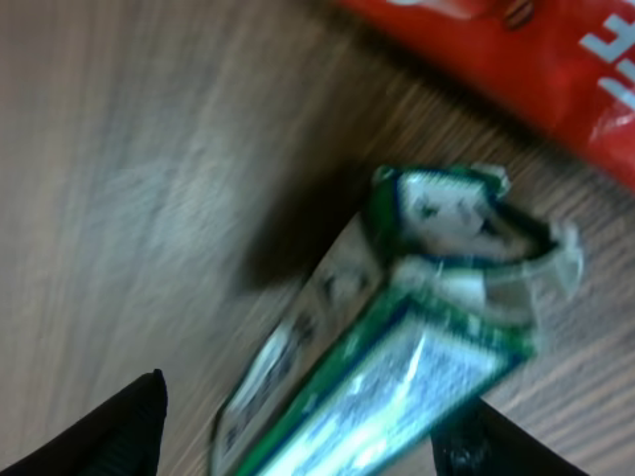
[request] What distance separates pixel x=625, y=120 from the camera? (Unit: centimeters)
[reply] 7 cm
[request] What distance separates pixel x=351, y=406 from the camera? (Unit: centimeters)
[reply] 7 cm
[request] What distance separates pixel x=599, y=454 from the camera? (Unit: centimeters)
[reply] 12 cm
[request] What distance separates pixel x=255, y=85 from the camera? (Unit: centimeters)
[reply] 8 cm
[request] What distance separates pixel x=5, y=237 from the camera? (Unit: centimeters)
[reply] 12 cm
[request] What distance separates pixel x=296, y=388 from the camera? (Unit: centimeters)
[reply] 8 cm
